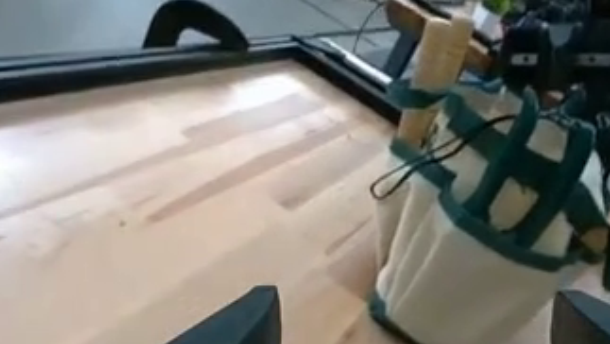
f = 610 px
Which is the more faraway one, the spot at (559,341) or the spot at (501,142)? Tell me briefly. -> The spot at (501,142) is farther.
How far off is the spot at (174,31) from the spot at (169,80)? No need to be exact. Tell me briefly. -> ~10 centimetres
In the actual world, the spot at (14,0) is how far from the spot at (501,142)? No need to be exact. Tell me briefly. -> Looks like 294 centimetres.
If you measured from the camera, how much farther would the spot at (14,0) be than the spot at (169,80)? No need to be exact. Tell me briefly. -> By about 224 centimetres.
